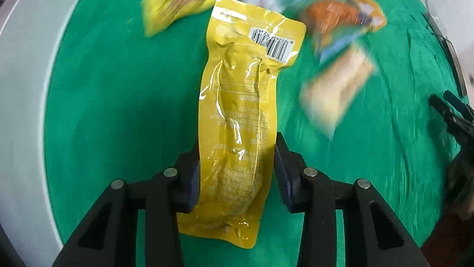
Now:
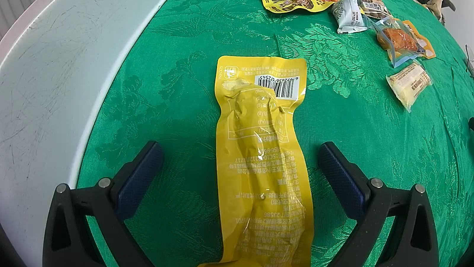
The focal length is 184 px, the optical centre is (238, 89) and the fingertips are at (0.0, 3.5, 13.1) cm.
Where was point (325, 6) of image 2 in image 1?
out of view
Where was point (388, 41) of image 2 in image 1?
[313, 23]
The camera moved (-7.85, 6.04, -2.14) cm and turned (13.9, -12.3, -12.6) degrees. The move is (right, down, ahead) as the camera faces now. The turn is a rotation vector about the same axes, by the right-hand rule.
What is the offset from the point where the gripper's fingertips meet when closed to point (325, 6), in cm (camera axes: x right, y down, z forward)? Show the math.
In image 1: out of view, so can't triangulate
Estimated depth ≈ 21.1 cm
Right of the camera ≈ 11.8 cm
Down from the camera ≈ -11.3 cm
From the fingertips = (right, down, depth) − fingertips = (11.8, -11.3, 21.1) − (0.0, 3.5, 13.1) = (11.8, -14.8, 8.0) cm
Is that point where the fingertips would close? no
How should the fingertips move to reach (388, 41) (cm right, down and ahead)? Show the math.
In image 1: (313, 23)
Lens distortion: too large to triangulate
Estimated depth ≈ 16.0 cm
Right of the camera ≈ 18.0 cm
Down from the camera ≈ -5.9 cm
From the fingertips = (right, down, depth) − fingertips = (18.0, -5.9, 16.0) − (0.0, 3.5, 13.1) = (18.0, -9.4, 2.9) cm
Is that point where the fingertips would close? no
